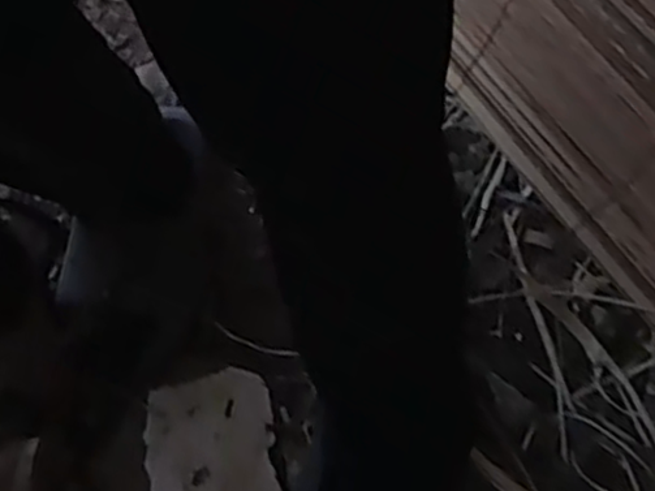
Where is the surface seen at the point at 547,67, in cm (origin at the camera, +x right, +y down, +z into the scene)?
(20.3, -16.5, 88.2)

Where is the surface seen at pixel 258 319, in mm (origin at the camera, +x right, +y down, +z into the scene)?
(-65, 70, 904)

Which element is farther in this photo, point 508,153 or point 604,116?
point 508,153

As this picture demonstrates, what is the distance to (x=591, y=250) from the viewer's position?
932 mm

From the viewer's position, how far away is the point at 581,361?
3.014 ft

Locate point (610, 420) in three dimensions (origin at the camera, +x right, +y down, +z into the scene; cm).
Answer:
(25.9, 16.0, 89.1)

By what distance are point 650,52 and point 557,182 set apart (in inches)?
7.43

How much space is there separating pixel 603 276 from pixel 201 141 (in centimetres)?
41.7

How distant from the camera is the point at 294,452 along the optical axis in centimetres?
85.5

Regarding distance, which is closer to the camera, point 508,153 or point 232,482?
point 232,482

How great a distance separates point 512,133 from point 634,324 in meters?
0.220

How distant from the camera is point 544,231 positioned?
990 mm

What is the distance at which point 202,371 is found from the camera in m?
0.892

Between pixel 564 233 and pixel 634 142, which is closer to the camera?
pixel 634 142

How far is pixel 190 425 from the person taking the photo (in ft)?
2.819

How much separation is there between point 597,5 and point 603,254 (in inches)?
9.78

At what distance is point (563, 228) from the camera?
0.964m

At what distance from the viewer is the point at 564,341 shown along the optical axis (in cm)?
93.0

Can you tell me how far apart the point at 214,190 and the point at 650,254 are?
42.0cm

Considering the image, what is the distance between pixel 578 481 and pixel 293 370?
0.271 meters

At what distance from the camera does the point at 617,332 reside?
0.935 metres
